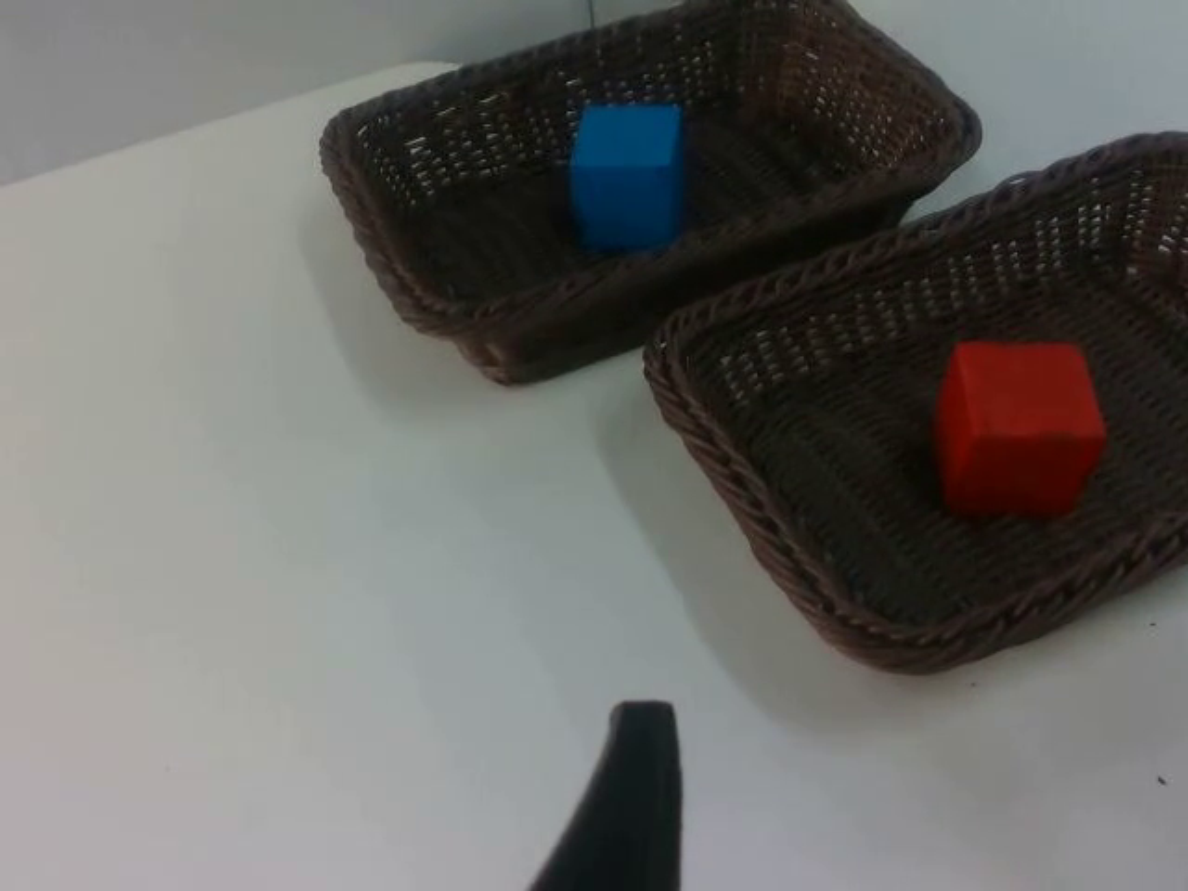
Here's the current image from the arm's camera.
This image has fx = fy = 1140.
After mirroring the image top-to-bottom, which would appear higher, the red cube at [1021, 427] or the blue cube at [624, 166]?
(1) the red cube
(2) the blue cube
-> 1
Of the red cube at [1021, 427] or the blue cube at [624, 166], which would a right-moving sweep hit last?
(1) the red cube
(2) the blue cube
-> 1
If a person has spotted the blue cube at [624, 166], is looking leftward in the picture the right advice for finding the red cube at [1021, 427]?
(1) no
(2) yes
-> 1
